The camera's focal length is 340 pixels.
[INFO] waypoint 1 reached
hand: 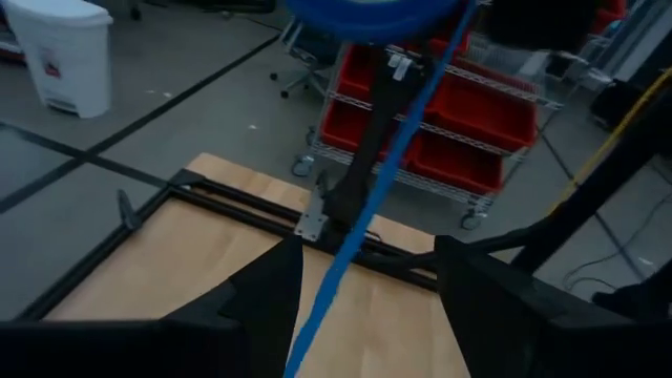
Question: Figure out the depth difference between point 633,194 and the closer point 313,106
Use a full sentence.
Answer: Taking point 313,106 as the reference, point 633,194 is farther away by 0.55m.

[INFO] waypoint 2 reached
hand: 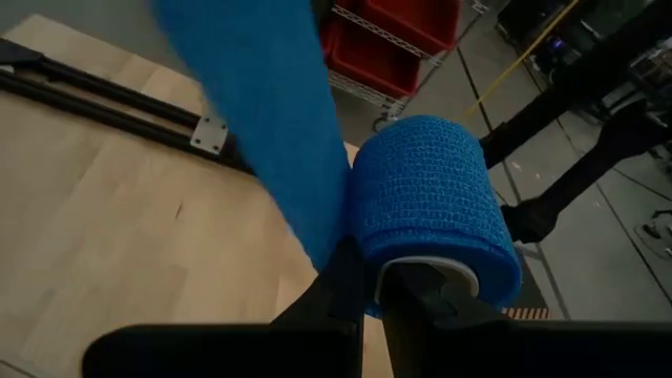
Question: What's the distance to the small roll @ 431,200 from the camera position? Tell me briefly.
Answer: The depth of the small roll @ 431,200 is 0.09m.

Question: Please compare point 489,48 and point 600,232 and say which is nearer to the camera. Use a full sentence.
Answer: Looking at point 489,48 and point 600,232, the camera sits closer to point 600,232.

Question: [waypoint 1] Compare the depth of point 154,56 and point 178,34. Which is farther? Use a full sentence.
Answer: Between point 178,34 and point 154,56, the one that lies farther from the camera is point 178,34.

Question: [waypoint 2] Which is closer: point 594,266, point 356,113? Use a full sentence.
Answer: Weighing point 594,266 against point 356,113 for camera distance, the nearer is point 356,113.

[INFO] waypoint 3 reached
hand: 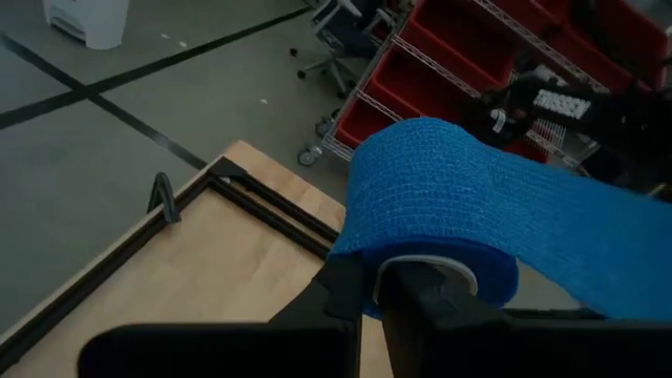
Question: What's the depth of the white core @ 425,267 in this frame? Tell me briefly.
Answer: The white core @ 425,267 lies at roughly 0.08m from the camera.

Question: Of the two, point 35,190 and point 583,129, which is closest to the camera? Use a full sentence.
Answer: Of point 35,190 and point 583,129, the lower depth value goes to point 583,129.

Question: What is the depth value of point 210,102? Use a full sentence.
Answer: Seen from the camera, point 210,102 lies at a depth of 2.05m.

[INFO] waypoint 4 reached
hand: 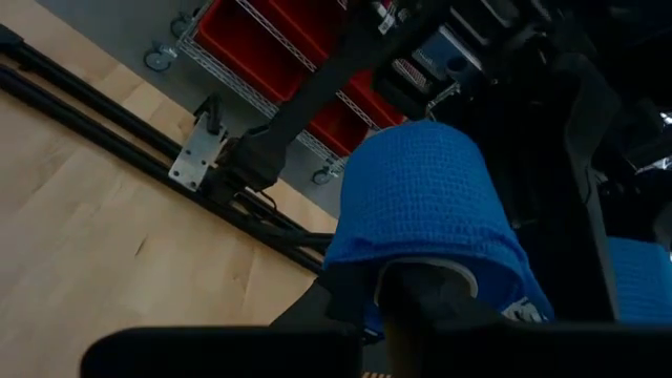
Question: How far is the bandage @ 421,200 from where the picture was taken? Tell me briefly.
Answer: The bandage @ 421,200 is at a depth of 0.09m.

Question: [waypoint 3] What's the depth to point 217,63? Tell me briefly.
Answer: The range from the camera to point 217,63 is 2.36m.

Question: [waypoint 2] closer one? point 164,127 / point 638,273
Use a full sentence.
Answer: Between point 164,127 and point 638,273, the one more in the foreground is point 164,127.

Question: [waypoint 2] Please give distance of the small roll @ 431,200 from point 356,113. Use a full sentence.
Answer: Taking depth into account, the small roll @ 431,200 and point 356,113 are 2.21m apart.

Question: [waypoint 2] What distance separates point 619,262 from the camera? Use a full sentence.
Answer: Seen from the camera, point 619,262 lies at a depth of 2.80m.

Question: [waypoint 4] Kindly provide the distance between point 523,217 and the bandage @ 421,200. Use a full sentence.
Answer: A straight line from point 523,217 to the bandage @ 421,200 would be 0.05m long.

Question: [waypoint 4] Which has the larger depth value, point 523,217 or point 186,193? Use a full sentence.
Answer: Out of point 523,217 and point 186,193, the one further from the camera is point 186,193.

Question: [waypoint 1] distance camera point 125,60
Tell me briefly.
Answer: The picture puts point 125,60 at a depth of 2.69m.

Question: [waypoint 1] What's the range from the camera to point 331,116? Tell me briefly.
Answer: The scene depth at point 331,116 is 2.08m.

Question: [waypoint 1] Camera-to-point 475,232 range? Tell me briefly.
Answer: In camera coordinates, point 475,232 has a depth of 2.20m.

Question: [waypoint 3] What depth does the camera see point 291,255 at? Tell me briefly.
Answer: Point 291,255 is at a depth of 0.66m.

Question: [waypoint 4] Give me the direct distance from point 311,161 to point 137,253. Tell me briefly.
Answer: Between point 311,161 and point 137,253, the distance is 1.97m.

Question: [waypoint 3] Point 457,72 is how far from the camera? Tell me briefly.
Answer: Point 457,72 has a depth from the camera of 1.65m.

